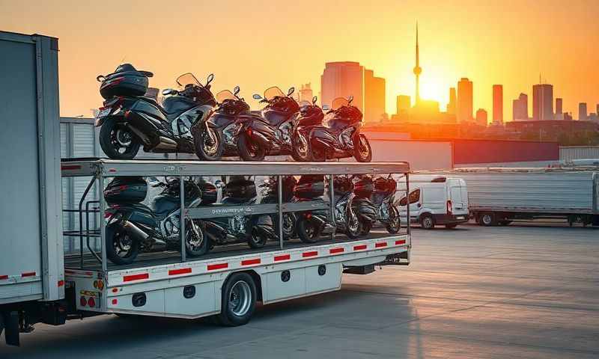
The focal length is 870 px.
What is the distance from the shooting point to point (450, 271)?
20047mm

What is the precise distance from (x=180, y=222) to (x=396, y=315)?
3.91 m

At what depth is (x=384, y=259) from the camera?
16.5m

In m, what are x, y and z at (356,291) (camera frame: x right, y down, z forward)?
(1.11, 2.16, 16.84)

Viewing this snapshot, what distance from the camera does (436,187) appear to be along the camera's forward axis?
113ft

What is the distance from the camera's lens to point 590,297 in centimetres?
1576

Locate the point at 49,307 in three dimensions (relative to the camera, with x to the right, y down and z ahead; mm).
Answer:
(-2938, 1498, 10219)

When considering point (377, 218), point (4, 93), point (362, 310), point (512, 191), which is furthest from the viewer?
point (512, 191)

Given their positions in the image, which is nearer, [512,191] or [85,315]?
[85,315]

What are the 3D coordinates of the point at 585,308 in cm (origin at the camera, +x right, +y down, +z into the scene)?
(473, 214, 1441)

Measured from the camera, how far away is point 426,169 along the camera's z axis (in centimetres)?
6041

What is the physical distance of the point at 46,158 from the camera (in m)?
9.78

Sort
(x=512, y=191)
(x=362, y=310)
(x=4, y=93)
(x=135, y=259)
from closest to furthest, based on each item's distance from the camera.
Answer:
(x=4, y=93)
(x=135, y=259)
(x=362, y=310)
(x=512, y=191)

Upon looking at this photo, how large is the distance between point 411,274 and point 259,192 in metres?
5.48

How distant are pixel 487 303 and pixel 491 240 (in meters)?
14.5

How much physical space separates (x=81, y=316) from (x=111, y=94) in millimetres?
3293

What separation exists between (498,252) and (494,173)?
13.1m

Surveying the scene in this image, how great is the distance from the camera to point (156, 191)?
523 inches

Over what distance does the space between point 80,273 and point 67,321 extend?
3.21 metres

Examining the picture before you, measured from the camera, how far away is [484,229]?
34656 millimetres

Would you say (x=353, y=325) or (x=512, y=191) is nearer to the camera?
(x=353, y=325)

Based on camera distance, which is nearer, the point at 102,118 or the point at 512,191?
the point at 102,118

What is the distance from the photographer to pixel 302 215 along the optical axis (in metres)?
15.0
